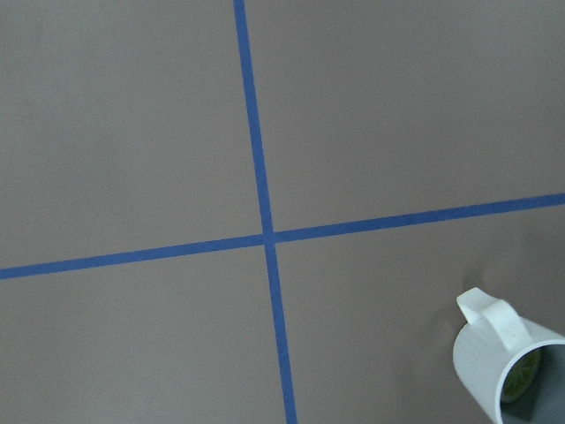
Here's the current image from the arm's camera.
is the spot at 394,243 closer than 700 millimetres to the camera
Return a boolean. true
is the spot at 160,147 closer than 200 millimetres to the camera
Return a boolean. false
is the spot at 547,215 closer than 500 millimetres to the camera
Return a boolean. true
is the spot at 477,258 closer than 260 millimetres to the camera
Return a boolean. false
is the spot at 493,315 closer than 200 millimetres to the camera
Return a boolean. false
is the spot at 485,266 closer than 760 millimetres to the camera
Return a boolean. true
